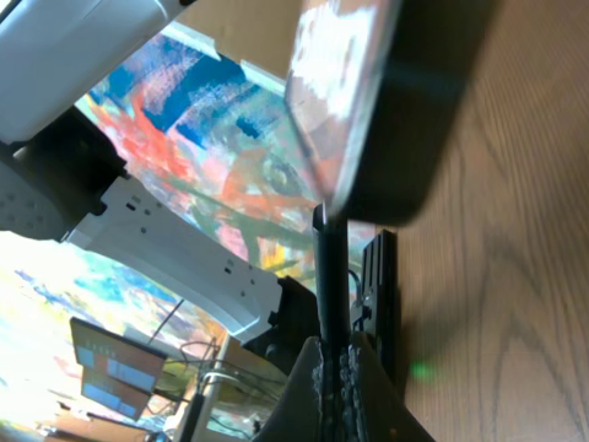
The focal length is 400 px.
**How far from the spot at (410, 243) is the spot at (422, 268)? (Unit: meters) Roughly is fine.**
0.06

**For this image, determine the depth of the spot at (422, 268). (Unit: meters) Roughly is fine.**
0.48

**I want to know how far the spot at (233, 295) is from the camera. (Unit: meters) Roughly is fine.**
0.39

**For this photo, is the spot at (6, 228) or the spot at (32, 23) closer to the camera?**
spot at (32, 23)

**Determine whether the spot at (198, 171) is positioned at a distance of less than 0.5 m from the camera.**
No.

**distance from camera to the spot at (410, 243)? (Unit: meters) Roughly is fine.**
0.53

